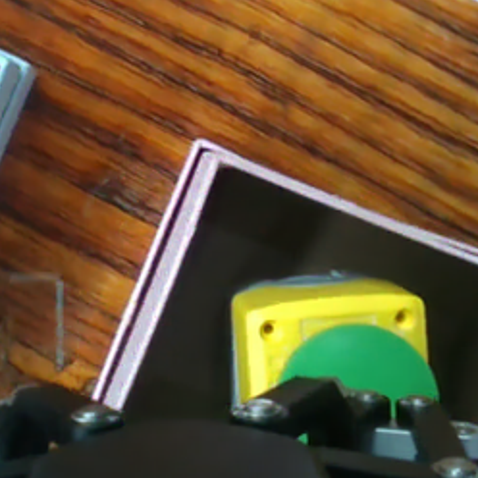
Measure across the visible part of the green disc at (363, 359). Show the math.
Physical size ≈ 4.7 cm
Endpoints: (300, 348), (431, 371)
Size in the image = √((431 − 300)² + (371 − 348)²) = 133 px
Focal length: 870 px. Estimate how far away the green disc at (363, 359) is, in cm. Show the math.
Depth = focal length × physical size / size in the image = 870 × 4.7 / 133 = 30.7 cm
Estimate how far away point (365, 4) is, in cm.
40.0
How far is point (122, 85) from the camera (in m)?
0.393
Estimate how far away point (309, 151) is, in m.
0.398
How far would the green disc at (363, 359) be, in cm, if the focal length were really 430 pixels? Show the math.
Depth = focal length × physical size / size in the image = 430 × 4.7 / 133 = 15.2 cm
